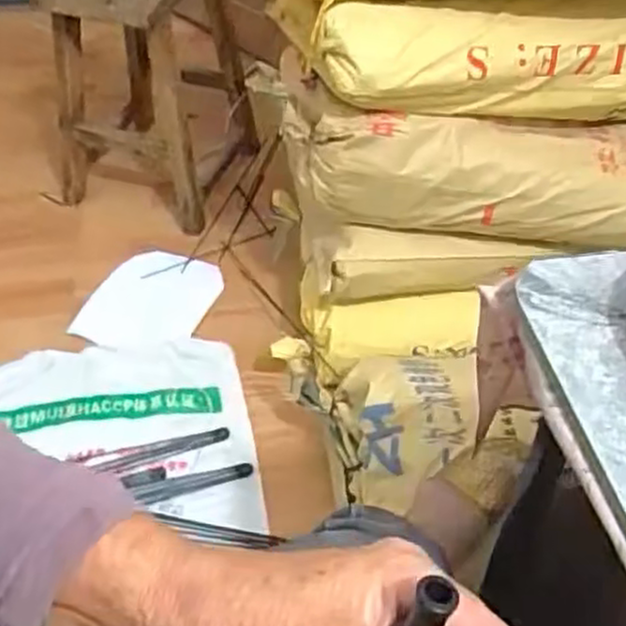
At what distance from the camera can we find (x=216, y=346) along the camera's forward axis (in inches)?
54.89

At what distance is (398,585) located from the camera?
0.248 meters

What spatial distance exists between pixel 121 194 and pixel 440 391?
109.7 centimetres

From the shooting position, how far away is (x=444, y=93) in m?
1.037

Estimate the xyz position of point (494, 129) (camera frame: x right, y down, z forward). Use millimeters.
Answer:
(290, -292, 1125)

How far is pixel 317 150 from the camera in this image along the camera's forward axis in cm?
111.5

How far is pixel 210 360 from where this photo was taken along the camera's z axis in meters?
1.376

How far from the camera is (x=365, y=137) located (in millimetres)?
1077

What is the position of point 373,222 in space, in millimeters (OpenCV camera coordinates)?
(101, -150, 1185)

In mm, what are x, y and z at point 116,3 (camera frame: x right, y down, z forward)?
(-362, -578, 1359)

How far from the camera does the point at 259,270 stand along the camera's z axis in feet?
5.133

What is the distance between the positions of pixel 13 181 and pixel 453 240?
1.210 meters

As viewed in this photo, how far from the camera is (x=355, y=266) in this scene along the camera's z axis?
3.847 feet

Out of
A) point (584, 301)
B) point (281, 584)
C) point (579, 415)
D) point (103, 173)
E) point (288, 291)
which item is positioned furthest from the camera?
point (103, 173)

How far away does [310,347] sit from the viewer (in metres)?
1.302

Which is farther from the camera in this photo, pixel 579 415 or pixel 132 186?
pixel 132 186

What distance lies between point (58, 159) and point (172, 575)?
1.789 meters

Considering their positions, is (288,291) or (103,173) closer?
(288,291)

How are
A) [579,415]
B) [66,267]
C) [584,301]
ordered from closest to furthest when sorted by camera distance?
1. [579,415]
2. [584,301]
3. [66,267]

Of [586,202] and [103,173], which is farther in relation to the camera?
[103,173]

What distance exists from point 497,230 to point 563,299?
78.4cm

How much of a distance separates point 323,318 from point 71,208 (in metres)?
0.798

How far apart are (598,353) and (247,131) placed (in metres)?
1.565
